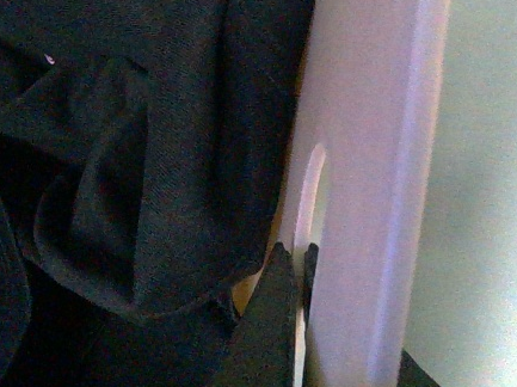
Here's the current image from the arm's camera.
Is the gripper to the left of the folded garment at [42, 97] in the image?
No.
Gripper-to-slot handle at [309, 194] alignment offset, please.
6mm to the right and 12mm up.
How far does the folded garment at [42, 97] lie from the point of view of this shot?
213mm.
